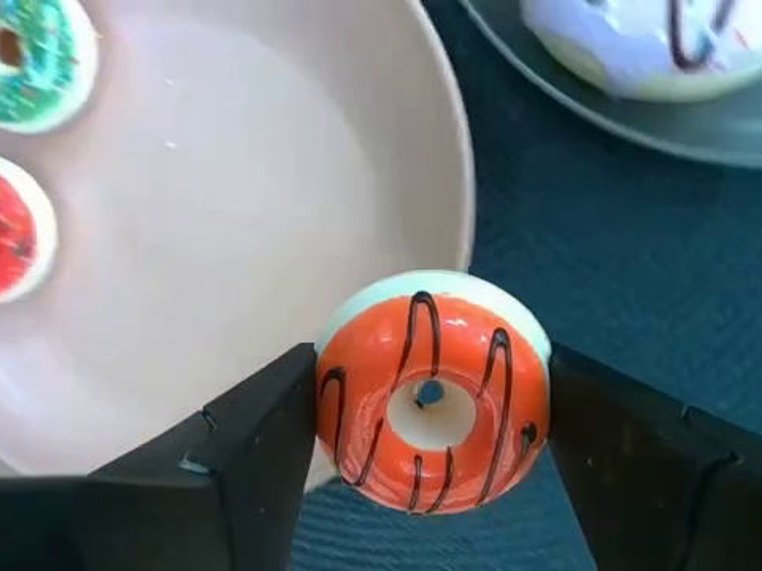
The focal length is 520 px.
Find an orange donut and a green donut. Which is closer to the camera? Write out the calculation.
Orange donut: pixel (432, 327), depth ≈ 8.9 cm
Green donut: pixel (8, 86), depth ≈ 15.5 cm
Comparison: 8.9 < 15.5
Closer to the camera: orange donut
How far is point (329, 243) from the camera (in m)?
0.166
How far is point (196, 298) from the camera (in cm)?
17.5
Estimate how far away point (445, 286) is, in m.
0.093
